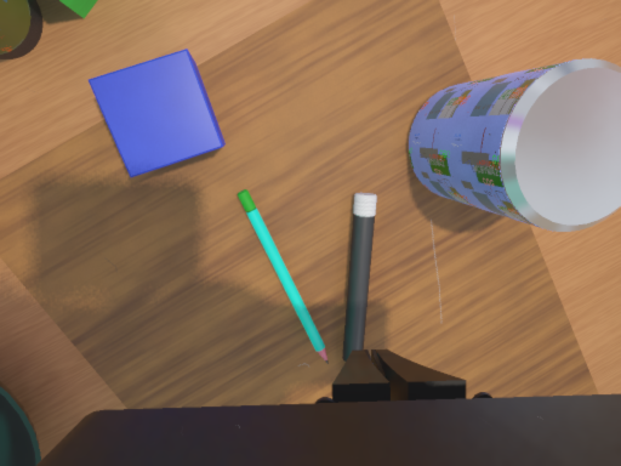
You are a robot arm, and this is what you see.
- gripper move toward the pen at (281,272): 3.9cm to the left / 0.3cm up / 13.2cm forward
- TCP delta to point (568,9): 14.8cm to the right / 17.5cm up / 15.1cm forward
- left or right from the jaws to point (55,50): left
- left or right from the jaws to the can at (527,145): right
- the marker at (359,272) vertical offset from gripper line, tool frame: 0.3cm up
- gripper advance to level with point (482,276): 16.6cm
